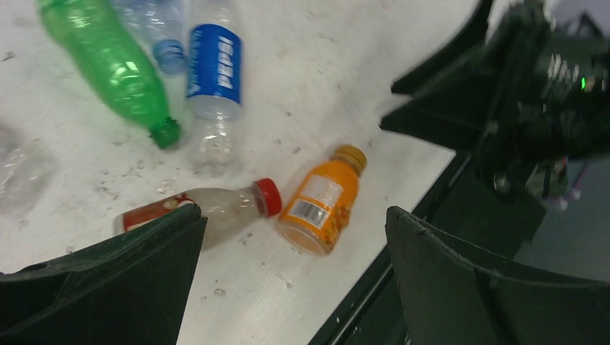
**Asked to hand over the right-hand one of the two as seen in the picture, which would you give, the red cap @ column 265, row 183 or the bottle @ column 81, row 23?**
the red cap

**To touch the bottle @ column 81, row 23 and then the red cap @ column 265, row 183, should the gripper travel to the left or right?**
right

